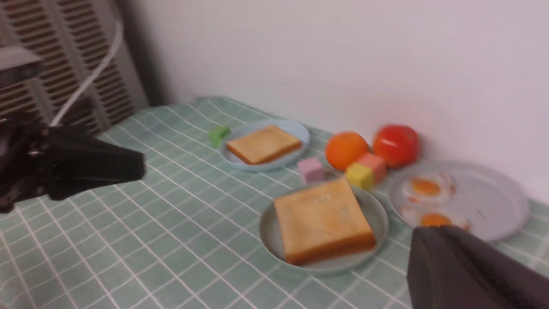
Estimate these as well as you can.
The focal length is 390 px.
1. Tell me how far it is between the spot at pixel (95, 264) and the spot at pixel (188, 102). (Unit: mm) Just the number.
615
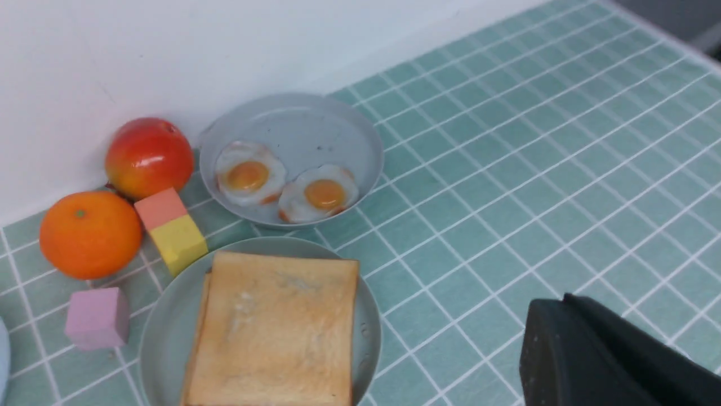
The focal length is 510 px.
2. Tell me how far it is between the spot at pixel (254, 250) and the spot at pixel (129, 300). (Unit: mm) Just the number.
112
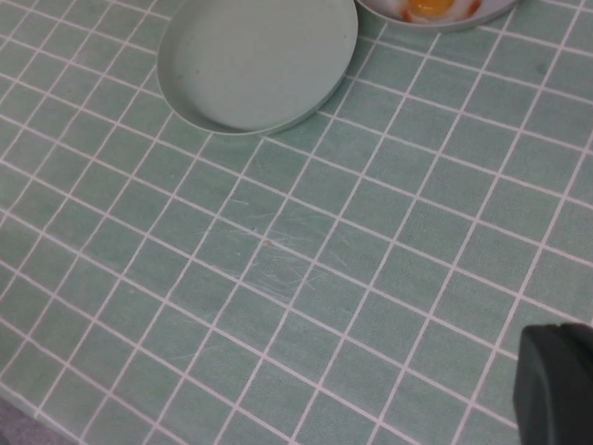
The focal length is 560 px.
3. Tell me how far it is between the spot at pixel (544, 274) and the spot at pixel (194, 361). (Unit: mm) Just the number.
264
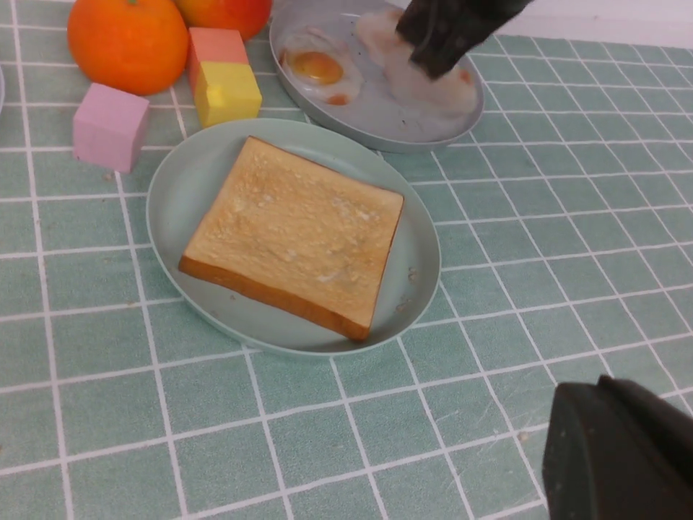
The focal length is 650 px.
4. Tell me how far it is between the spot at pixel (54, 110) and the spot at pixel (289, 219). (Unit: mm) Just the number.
171
